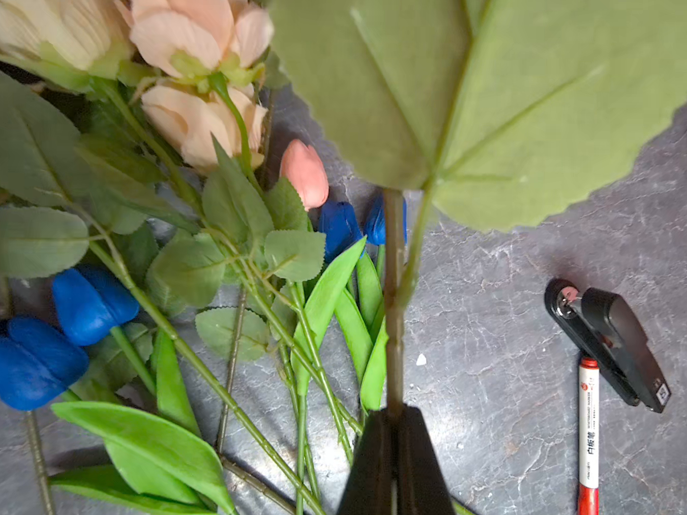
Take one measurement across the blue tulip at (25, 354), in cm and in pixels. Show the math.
Actual size ≈ 4.5 cm
Opposite edges: (0, 322), (58, 395)
Size in the image = √((58 − 0)² + (395 − 322)²) = 93 px
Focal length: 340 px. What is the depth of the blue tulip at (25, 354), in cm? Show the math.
Distance = focal length × actual size / size in the image = 340 × 4.5 / 93 = 16.5 cm
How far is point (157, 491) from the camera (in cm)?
20.0
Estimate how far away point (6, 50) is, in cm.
16.9
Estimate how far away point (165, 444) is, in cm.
19.3
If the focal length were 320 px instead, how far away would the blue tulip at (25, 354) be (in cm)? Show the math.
Distance = focal length × actual size / size in the image = 320 × 4.5 / 93 = 15.5 cm
